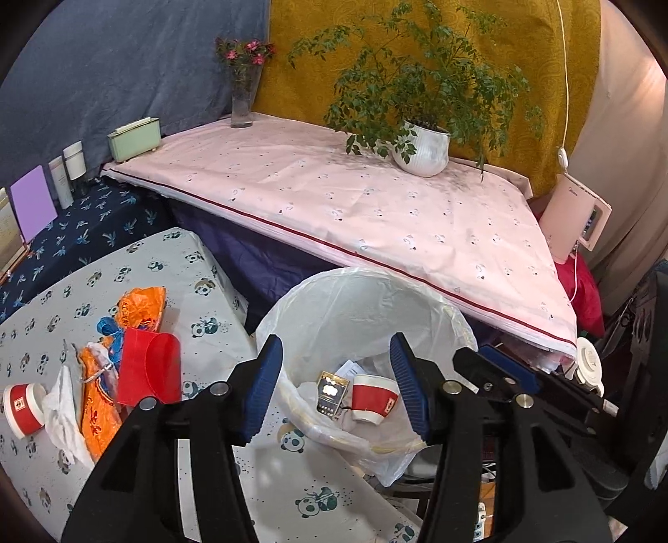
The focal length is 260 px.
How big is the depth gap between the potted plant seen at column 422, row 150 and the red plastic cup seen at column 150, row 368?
Around 15.1 inches
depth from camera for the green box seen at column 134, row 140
Around 22.4 inches
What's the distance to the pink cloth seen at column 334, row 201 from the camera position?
Around 18.4 inches
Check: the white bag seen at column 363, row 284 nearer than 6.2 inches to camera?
No
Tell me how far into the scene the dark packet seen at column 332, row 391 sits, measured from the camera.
Around 17.5 inches
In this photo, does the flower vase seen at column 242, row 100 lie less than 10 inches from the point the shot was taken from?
No
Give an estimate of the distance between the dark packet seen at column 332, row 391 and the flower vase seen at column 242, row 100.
Around 42.4 inches
